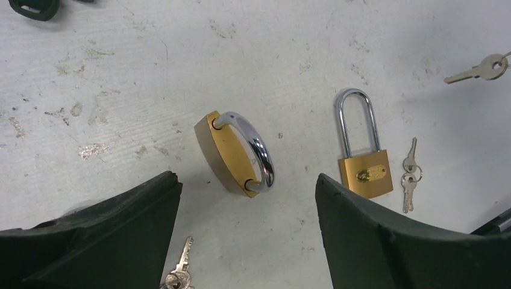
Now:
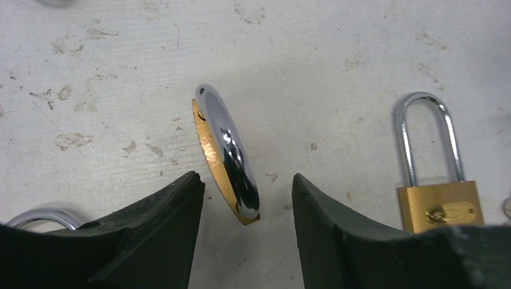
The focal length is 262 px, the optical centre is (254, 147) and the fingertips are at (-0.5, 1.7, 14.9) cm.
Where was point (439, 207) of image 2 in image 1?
[364, 170]
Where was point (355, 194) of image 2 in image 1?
[310, 167]
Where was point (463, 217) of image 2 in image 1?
[378, 174]
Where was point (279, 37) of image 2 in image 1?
[248, 48]
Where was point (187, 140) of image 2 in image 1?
[186, 140]
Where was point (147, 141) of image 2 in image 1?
[154, 144]
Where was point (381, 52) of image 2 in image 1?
[325, 57]
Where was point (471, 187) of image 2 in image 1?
[384, 154]
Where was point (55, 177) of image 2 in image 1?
[83, 181]
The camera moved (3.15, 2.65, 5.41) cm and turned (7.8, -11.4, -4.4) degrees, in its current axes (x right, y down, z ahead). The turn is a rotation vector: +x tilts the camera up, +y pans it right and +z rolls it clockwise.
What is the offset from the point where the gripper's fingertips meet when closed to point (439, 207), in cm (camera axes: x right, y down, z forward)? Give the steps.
In image 1: (364, 170)
Lens distortion: small
With the camera's turn undone = (364, 170) rotated by (-7.8, 11.4, 4.4) degrees = (432, 223)
Disparity in y = 223 - 207 = 16 px
Pixels from centre = 223 - 147 = 76 px
Depth = (focal length * move down - pixels from centre * move ahead) / disparity = (262 * 2.65 - 76 * 5.41) / 16 = (694.3 - 411.16) / 16 = 283.14 / 16 = 17.7 cm
Right of the camera: about 12.7 cm
Down from the camera: about 4.1 cm
Offset = (right, down, depth) - fingertips = (12.7, 4.1, 17.7) - (-0.5, 1.7, 14.9) = (13.2, 2.4, 2.8) cm
Between the fingers? no
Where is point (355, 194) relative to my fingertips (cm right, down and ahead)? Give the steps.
In image 1: (310, 167)
Lens distortion: small
With the camera's turn undone = (310, 167) rotated by (-7.8, 11.4, 4.4) degrees = (366, 213)
Disparity in y = 213 - 194 = 19 px
Pixels from centre = 213 - 147 = 66 px
Depth = (focal length * move down - pixels from centre * move ahead) / disparity = (262 * 2.65 - 66 * 5.41) / 19 = (694.3 - 357.06) / 19 = 337.24 / 19 = 17.7 cm
Right of the camera = (x - centre x) * depth / focal length = (355 - 254) * 17.7 / 262 = 6.8 cm
Down from the camera = (y - centre y) * depth / focal length = (194 - 147) * 17.7 / 262 = 3.2 cm
Offset = (right, down, depth) - fingertips = (6.8, 3.2, 17.7) - (-0.5, 1.7, 14.9) = (7.3, 1.5, 2.8) cm
Between the fingers? no
